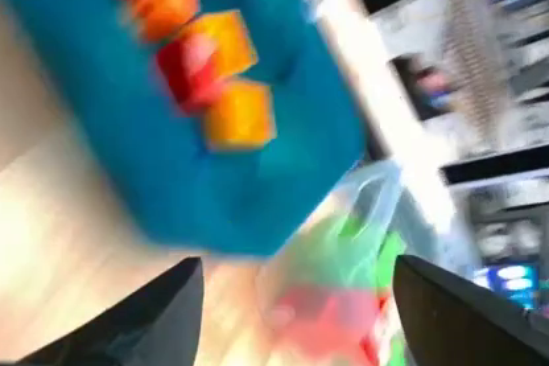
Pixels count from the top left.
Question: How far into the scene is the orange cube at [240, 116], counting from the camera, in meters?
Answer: 0.222 meters

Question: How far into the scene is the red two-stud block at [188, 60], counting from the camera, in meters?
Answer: 0.209 meters

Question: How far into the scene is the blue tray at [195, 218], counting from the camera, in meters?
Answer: 0.184 meters

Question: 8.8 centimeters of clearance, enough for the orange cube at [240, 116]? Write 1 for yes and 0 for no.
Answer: 1

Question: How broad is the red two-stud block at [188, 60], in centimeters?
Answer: 2.7 centimeters

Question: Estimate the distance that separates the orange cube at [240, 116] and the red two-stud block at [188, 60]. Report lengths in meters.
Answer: 0.038 meters

